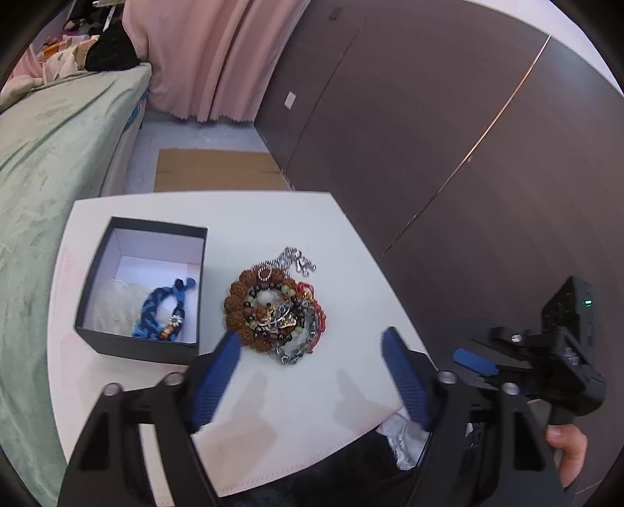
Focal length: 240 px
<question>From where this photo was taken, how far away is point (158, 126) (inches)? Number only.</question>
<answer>45.1</answer>
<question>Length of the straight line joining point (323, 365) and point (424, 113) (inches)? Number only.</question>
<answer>29.0</answer>
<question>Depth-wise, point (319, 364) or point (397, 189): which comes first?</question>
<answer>point (319, 364)</answer>
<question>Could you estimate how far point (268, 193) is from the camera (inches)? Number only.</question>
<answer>14.8</answer>
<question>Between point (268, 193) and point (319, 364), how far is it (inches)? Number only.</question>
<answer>10.8</answer>
